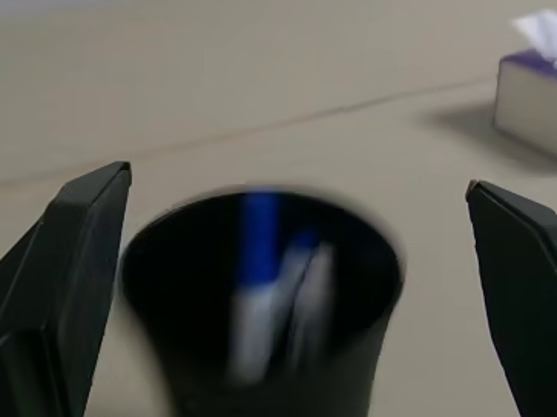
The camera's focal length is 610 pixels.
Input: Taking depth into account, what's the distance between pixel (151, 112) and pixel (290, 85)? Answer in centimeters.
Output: 13.9 cm
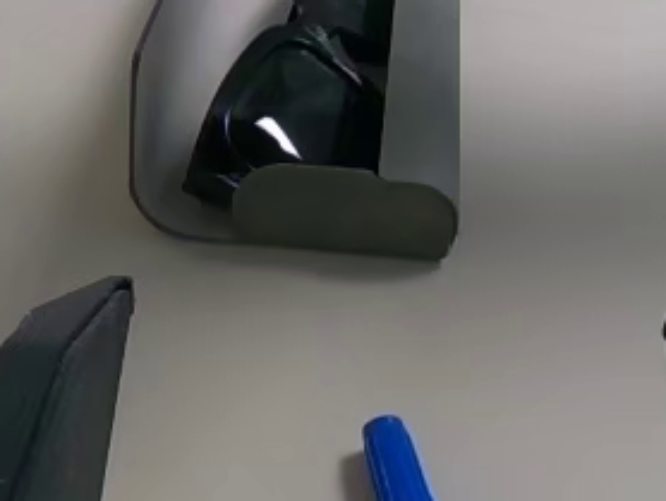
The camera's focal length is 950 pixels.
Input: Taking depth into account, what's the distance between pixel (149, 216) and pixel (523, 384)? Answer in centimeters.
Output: 11.3 cm
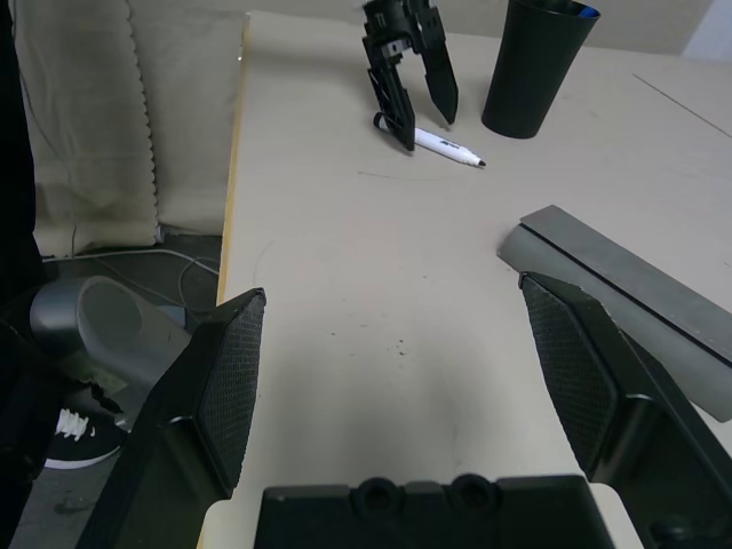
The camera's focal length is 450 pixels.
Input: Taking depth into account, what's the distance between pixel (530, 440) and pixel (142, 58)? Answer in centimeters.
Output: 110.9 cm
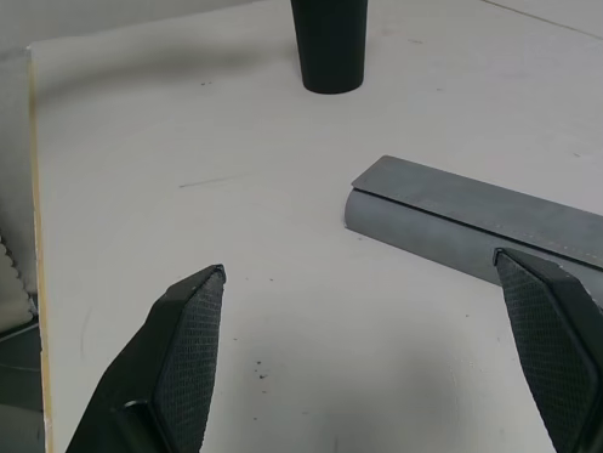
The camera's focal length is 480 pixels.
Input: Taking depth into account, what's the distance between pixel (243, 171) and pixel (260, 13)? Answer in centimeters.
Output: 38.7 cm
